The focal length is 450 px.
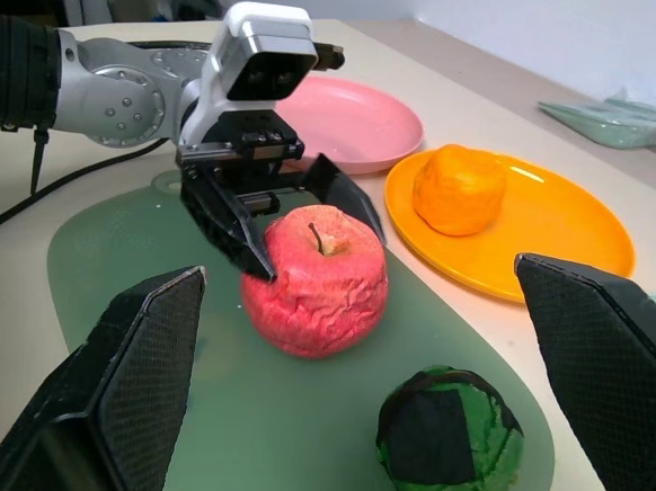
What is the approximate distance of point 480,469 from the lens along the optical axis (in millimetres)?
169

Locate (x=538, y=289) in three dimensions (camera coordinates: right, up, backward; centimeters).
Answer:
(4.4, -0.9, -9.3)

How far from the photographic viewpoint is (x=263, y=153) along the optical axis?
0.252 metres

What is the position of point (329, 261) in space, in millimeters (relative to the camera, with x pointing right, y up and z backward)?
(1, -8, -212)

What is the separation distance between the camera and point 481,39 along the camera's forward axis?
751 mm

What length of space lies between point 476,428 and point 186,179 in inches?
7.30

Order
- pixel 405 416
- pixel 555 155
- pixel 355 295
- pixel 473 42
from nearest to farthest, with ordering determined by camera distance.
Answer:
pixel 405 416 < pixel 355 295 < pixel 555 155 < pixel 473 42

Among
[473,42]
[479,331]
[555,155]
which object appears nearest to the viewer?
[479,331]

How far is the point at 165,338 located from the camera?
0.076m

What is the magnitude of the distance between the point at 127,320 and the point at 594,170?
0.533 metres

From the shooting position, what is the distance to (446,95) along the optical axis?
1.966ft

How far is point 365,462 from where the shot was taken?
0.681 feet

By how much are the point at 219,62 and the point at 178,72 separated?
0.187 feet

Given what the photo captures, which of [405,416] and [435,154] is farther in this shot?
[435,154]

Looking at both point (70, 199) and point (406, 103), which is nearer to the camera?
point (70, 199)

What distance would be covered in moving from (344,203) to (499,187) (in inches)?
5.26

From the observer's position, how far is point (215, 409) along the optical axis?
217 millimetres

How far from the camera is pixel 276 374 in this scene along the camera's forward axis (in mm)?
236

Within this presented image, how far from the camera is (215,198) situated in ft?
0.762

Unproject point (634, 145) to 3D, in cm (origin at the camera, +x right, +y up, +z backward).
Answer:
(37.5, 12.2, -55.1)

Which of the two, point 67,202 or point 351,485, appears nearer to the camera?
point 351,485

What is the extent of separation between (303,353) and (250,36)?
0.158 metres

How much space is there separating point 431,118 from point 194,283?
1.600ft
